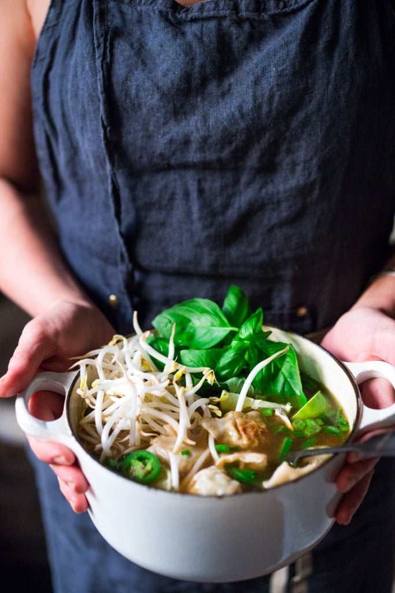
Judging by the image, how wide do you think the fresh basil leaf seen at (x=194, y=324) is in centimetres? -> 4.0
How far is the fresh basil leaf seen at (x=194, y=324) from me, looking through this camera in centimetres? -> 70.5
